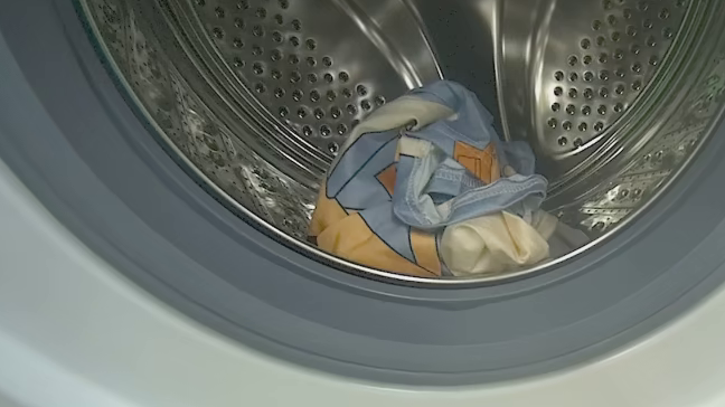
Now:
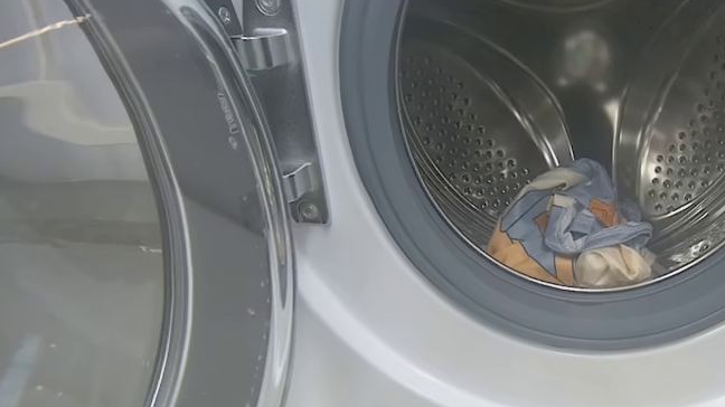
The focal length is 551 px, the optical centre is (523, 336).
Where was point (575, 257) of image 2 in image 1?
[439, 233]
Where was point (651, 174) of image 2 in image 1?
[550, 98]
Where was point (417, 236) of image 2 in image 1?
[132, 241]
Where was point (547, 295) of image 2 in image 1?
[396, 298]
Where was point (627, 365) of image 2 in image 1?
[519, 397]
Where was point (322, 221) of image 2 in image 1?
out of view
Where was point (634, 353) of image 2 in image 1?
[528, 381]
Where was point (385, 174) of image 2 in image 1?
[29, 139]
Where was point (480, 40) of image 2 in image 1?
out of view
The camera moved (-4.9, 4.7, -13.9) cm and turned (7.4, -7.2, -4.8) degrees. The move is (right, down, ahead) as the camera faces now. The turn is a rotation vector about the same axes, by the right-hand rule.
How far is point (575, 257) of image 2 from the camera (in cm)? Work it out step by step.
In image 1: (439, 233)
Lens distortion: small
With the camera's turn undone = (439, 233) rotated by (-7.4, 7.2, 4.8) degrees = (515, 302)
Parallax in x = 515 - 575 = -60 px
Pixels from centre = 515 - 523 = -8 px
Depth = (focal length * move right - pixels from centre * move ahead) / parallax = (551 * (-4.9) - (-8) * (-13.9)) / (-60) = (-2699.9 - 111.2) / (-60) = -2811.1 / (-60) = 46.9 cm
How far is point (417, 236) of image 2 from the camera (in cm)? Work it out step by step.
In image 1: (132, 241)
Lens distortion: small
With the camera's turn undone = (132, 241) rotated by (-7.4, 7.2, 4.8) degrees = (239, 291)
Parallax in x = 239 - 417 = -178 px
Pixels from centre = 239 - 523 = -284 px
Depth = (focal length * move right - pixels from centre * move ahead) / parallax = (551 * (-4.9) - (-284) * (-13.9)) / (-178) = (-2699.9 - 3947.6) / (-178) = -6647.5 / (-178) = 37.3 cm
